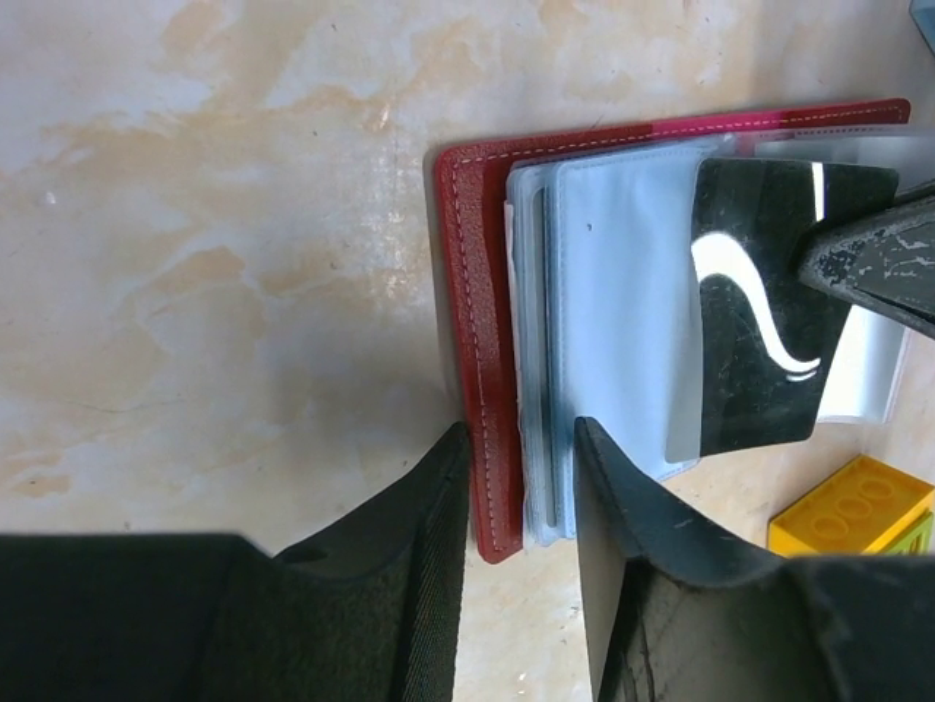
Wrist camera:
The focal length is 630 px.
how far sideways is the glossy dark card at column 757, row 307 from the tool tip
6.4 cm right

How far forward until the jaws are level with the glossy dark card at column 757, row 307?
3.9 cm

